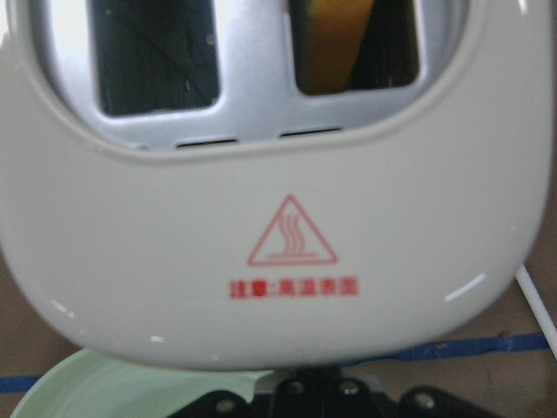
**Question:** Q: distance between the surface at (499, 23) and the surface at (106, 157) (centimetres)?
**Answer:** ~8.4 cm

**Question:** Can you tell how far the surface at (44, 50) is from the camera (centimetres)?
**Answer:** ~8.5 cm

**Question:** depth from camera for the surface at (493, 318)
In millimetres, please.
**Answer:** ~234 mm

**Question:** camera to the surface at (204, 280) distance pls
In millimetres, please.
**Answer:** ~82 mm

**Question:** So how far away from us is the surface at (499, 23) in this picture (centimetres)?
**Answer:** ~8.0 cm

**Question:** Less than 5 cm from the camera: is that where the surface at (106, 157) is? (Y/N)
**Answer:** N

